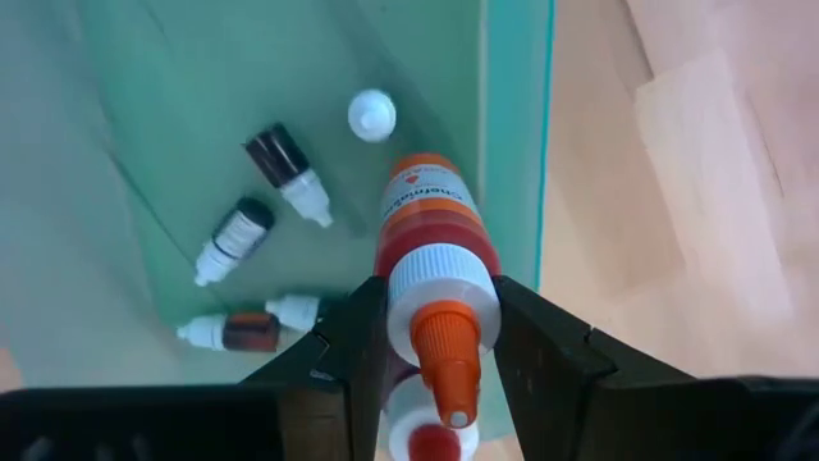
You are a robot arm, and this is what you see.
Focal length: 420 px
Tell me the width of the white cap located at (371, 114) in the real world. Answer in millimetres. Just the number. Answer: 18
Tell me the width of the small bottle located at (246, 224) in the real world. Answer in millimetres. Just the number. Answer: 17
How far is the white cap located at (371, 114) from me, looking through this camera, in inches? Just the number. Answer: 6.1
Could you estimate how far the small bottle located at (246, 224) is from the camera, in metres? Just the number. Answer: 0.183
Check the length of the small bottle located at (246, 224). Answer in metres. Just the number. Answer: 0.051
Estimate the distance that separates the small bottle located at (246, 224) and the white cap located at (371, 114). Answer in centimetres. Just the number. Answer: 7.6
